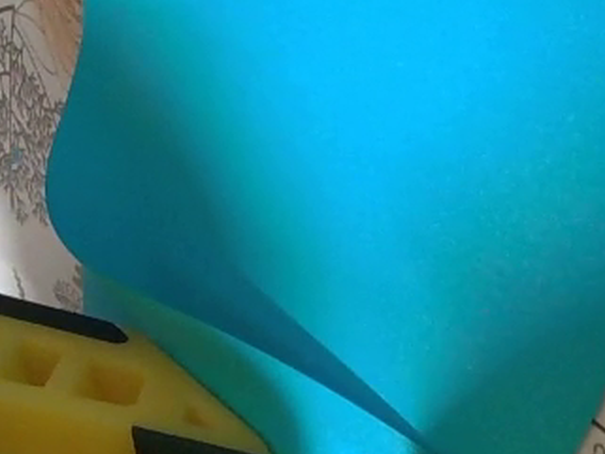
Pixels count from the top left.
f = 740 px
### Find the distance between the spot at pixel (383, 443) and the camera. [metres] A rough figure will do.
0.10

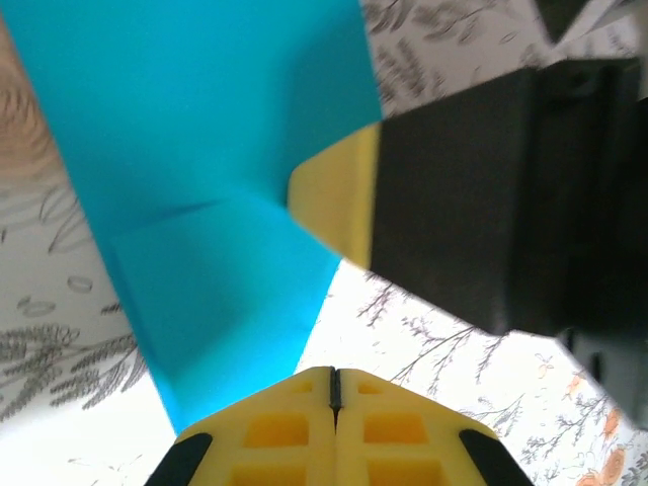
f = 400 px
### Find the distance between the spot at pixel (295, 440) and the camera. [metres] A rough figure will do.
0.07

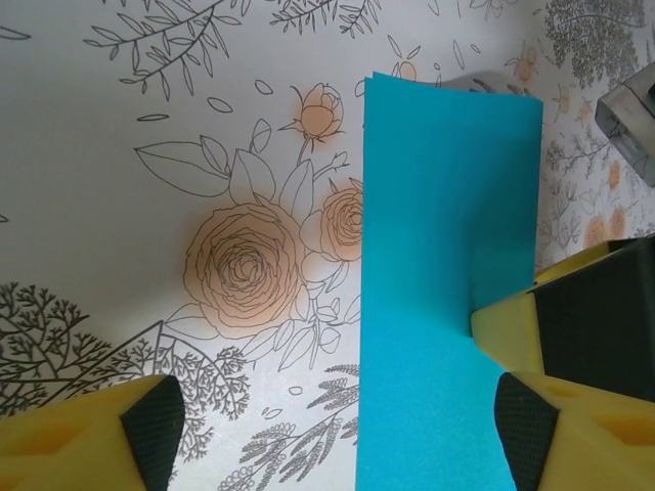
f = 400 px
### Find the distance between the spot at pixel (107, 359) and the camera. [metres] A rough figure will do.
0.10

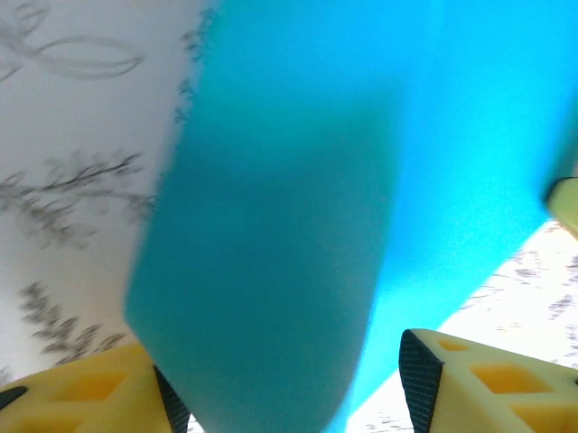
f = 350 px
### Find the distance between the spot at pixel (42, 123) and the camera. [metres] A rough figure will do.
0.08

